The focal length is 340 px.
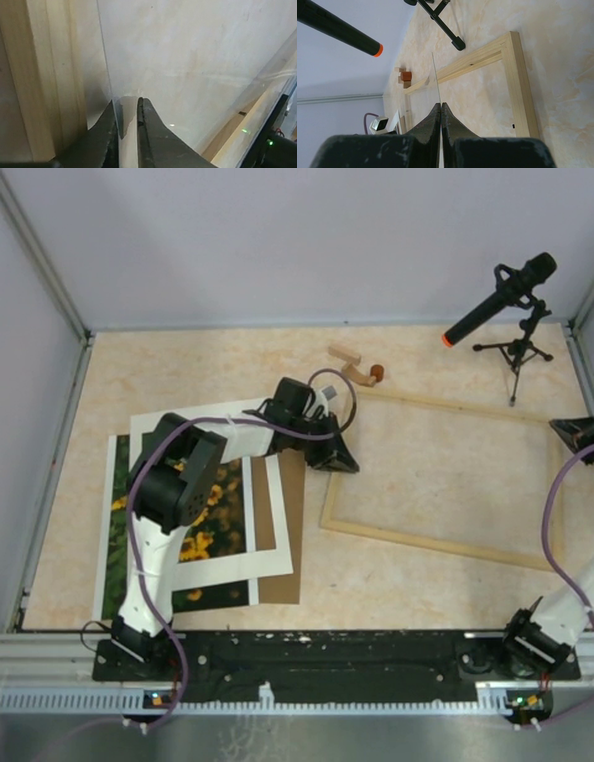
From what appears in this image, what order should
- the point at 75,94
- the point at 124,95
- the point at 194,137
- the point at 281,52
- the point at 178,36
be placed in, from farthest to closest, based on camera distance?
the point at 281,52, the point at 194,137, the point at 178,36, the point at 124,95, the point at 75,94

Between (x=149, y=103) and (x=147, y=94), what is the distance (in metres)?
0.04

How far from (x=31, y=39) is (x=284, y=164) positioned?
0.48 m

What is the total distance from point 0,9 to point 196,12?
0.12 m

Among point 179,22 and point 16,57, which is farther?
point 179,22

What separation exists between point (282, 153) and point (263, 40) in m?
0.23

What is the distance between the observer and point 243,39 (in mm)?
282

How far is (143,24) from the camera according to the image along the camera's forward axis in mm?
149

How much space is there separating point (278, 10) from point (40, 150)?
0.29 metres

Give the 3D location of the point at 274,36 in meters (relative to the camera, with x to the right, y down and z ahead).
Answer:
(0.135, -0.052, 0.366)

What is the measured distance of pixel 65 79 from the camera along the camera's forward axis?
11.0 cm

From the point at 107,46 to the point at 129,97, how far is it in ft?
0.12

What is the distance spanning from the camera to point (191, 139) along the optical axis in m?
0.26

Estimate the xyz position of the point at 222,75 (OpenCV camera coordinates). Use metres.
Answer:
(0.058, -0.007, 0.269)

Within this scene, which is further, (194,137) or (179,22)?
(194,137)

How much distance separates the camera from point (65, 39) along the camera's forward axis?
0.10 m

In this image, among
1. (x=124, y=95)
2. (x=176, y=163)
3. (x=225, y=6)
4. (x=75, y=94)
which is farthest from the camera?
(x=225, y=6)

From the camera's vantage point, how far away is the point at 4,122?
0.10m

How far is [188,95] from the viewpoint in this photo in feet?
0.73

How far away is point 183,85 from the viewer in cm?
21.1

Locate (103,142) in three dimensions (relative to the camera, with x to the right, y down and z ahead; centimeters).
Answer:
(-1.3, 1.6, 9.4)

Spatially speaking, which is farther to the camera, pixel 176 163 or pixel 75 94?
pixel 75 94

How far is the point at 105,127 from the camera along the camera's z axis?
0.11 m
